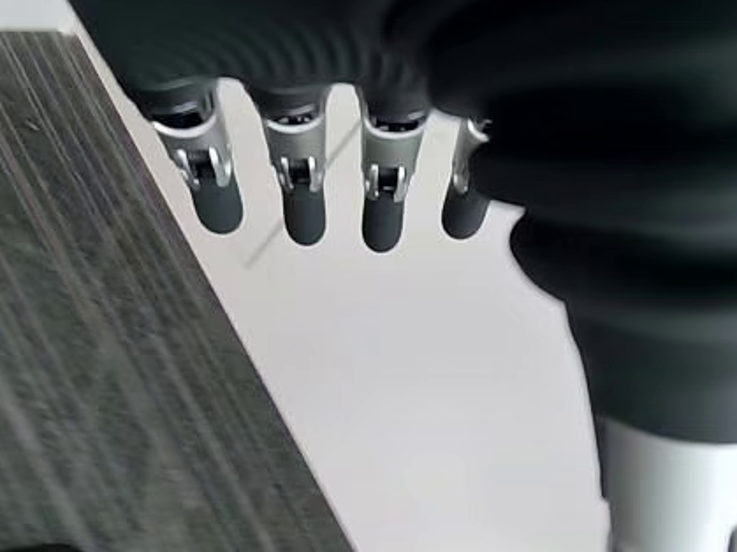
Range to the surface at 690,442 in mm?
Roughly 57 mm from the viewpoint.
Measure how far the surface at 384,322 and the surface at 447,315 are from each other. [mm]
Straight line: 78 mm.
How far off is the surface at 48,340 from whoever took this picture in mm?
Around 582 mm.
